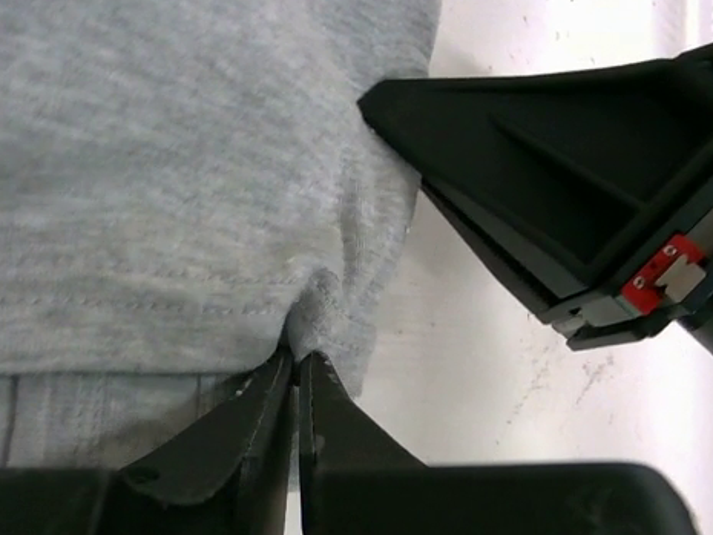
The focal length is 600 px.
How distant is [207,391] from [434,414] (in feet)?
0.36

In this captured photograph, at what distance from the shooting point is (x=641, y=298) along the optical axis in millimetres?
138

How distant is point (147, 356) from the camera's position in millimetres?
119

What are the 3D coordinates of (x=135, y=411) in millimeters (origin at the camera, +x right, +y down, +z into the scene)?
(-46, 30, 120)

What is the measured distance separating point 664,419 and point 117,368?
413 mm

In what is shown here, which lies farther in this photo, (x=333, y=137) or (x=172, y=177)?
(x=333, y=137)

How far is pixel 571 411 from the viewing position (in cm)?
30.9

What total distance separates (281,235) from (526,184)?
0.219 ft

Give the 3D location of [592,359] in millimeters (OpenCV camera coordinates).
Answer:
(127, 50, 328)

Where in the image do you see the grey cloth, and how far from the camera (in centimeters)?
(112, 123), 11.4 centimeters

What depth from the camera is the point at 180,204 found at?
0.12 metres

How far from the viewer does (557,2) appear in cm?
30.8

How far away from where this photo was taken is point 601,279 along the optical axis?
0.14m

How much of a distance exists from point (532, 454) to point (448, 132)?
0.564 ft

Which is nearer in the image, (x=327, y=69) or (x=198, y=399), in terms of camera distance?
(x=198, y=399)

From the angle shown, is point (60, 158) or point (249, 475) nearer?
point (249, 475)

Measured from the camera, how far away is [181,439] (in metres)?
0.09

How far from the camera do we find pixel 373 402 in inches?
7.64
